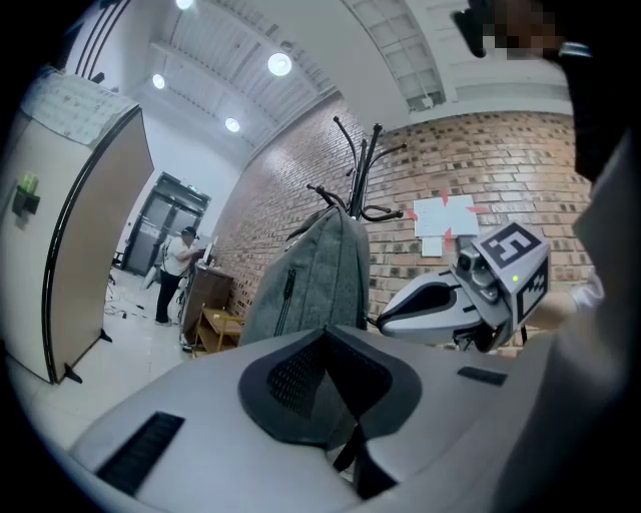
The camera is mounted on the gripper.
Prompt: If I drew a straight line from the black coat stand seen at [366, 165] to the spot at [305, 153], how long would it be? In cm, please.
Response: ~159.4 centimeters

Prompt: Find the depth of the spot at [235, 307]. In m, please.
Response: ~1.394 meters

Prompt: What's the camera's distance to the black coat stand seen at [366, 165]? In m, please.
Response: ~0.350 meters

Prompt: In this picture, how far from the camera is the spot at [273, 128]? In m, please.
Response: ~2.986 meters

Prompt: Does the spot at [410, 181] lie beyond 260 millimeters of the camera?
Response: yes

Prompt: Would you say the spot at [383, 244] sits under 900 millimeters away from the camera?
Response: yes

